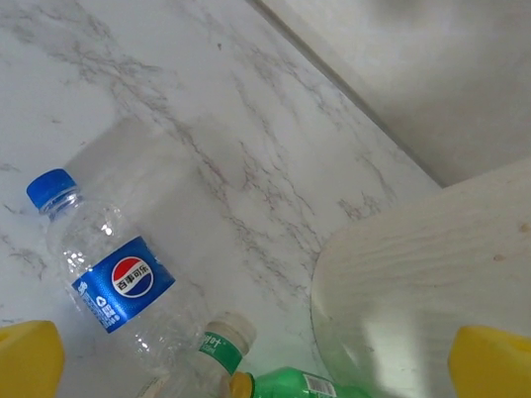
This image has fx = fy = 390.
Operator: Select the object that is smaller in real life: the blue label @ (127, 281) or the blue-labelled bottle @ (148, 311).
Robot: blue label
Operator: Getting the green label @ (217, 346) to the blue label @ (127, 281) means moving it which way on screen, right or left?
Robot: left
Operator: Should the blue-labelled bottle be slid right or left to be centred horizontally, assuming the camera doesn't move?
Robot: right
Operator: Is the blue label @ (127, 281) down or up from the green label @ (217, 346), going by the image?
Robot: up
